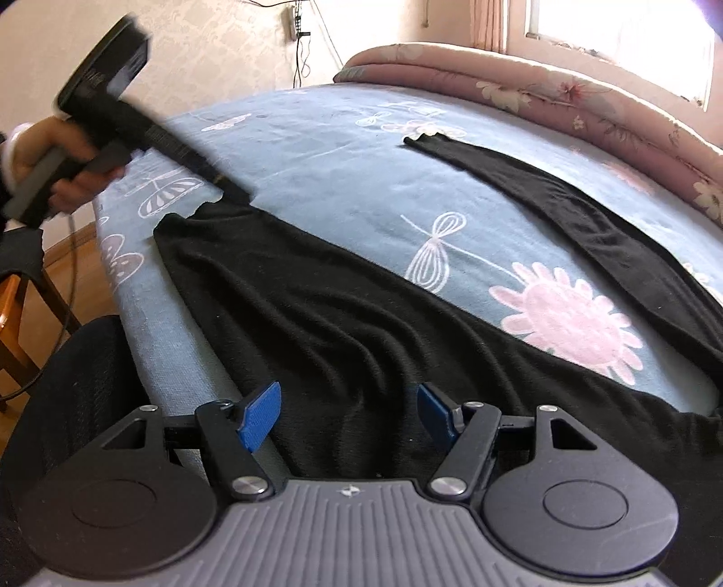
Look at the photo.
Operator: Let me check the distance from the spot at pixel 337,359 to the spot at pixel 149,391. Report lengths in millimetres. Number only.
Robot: 135
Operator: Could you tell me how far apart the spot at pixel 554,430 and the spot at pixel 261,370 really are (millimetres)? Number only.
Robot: 169
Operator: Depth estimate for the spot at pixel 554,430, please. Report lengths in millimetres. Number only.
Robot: 77
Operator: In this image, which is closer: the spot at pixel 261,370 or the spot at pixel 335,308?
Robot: spot at pixel 261,370
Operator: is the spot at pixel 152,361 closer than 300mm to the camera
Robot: yes
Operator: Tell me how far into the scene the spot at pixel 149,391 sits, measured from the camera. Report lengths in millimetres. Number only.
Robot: 199
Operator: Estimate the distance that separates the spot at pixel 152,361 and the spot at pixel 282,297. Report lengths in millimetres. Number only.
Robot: 110
